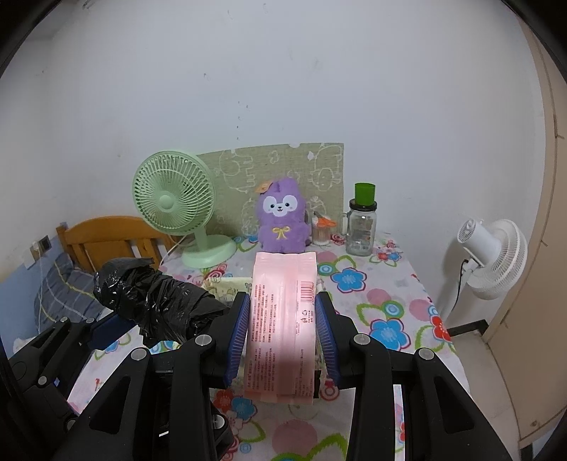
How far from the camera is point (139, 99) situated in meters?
0.508

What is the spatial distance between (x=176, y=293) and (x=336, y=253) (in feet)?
1.647

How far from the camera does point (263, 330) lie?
0.113 meters

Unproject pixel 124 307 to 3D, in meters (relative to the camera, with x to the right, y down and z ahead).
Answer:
(-0.102, 0.042, 0.111)

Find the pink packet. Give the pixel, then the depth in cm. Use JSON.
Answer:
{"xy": [282, 319], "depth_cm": 11.6}

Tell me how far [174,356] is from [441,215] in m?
0.827

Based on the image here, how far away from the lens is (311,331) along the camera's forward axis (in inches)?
4.39

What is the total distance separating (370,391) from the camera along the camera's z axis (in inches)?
2.00

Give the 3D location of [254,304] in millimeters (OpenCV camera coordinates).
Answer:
(-15, 35, 121)

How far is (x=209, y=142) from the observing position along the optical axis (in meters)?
0.587

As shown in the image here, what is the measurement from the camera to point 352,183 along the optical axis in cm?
61.3

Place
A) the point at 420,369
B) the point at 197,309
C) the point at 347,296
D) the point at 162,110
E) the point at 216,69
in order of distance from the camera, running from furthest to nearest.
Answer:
the point at 162,110 > the point at 216,69 > the point at 347,296 > the point at 197,309 > the point at 420,369

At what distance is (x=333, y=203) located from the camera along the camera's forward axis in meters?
0.650

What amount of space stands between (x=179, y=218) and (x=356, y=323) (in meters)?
0.437

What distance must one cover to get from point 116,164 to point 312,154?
2.380 feet

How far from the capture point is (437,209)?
610 mm

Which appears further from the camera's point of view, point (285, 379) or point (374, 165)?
point (374, 165)

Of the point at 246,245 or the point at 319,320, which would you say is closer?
the point at 319,320
